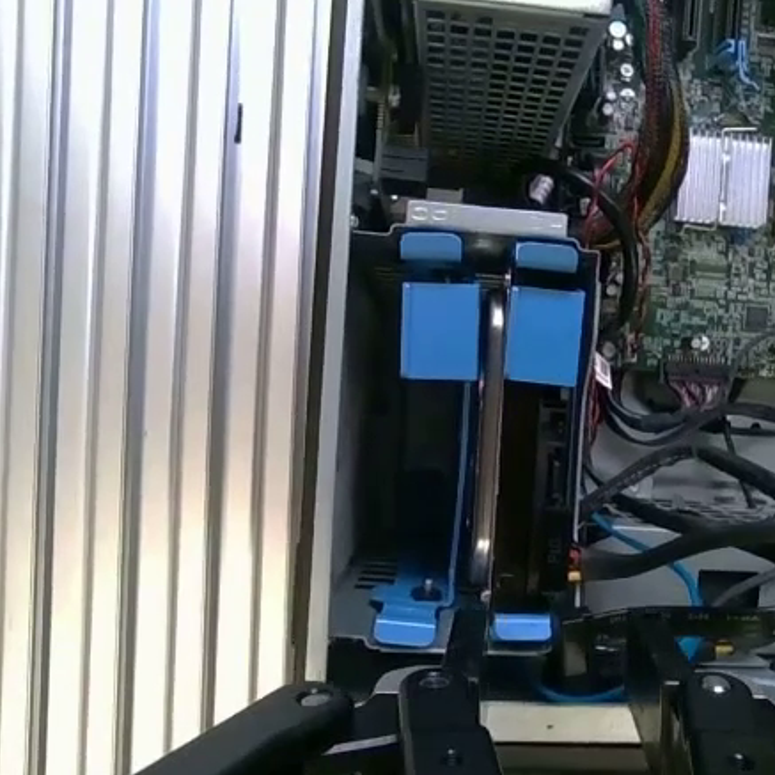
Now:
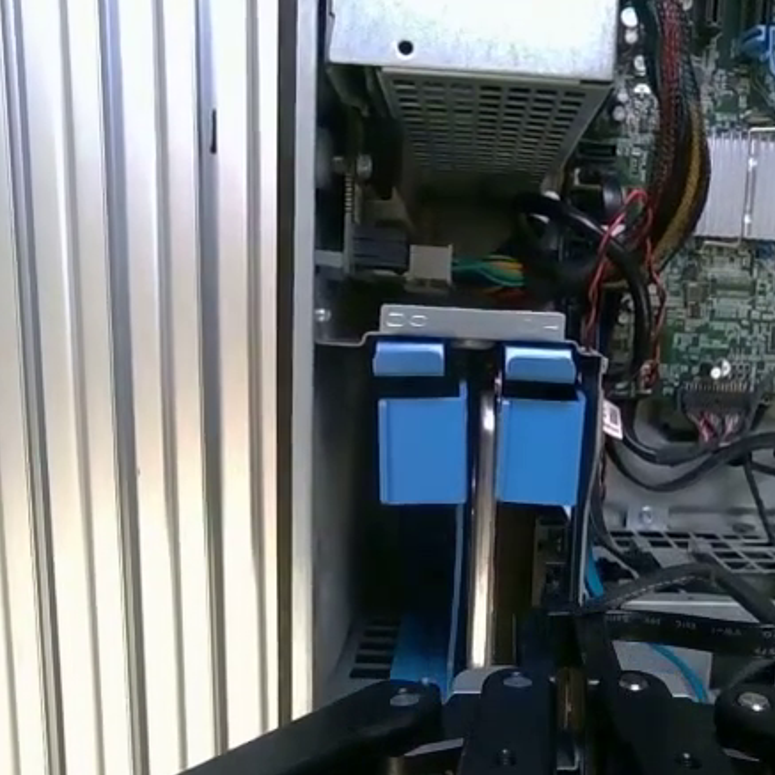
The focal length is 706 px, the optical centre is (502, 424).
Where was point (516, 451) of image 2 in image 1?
[523, 335]
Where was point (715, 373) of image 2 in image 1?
[695, 345]
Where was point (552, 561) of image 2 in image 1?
[554, 441]
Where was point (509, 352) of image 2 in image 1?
[519, 245]
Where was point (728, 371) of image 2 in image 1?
[706, 346]
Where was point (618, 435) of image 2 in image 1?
[607, 386]
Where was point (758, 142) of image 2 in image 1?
[730, 140]
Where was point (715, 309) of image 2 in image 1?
[694, 288]
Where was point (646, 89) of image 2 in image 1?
[631, 92]
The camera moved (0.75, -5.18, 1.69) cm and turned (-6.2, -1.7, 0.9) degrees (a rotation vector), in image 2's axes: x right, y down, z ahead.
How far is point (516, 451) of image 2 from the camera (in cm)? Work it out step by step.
In image 1: (523, 335)
Lens distortion: small
With the camera's turn undone = (523, 335) rotated by (6.2, 1.7, -0.9) degrees = (543, 255)
Disparity in y = 255 - 451 = -196 px
Pixels from centre = 255 - 424 = -169 px
Depth = (focal length × move down - pixels from centre × move ahead) / disparity = (706 × (-5.18) - (-169) × 1.69) / (-196) = (-3657.08 - (-285.61)) / (-196) = -3371.47 / (-196) = 17.2 cm
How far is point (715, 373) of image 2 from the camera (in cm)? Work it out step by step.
In image 1: (695, 345)
Lens distortion: small
With the camera's turn undone = (695, 345) rotated by (6.2, 1.7, -0.9) degrees = (720, 262)
Disparity in y = 262 - 373 = -111 px
Pixels from centre = 262 - 424 = -162 px
Depth = (focal length × move down - pixels from centre × move ahead) / disparity = (706 × (-5.18) - (-162) × 1.69) / (-111) = (-3657.08 - (-273.78)) / (-111) = -3383.3 / (-111) = 30.5 cm
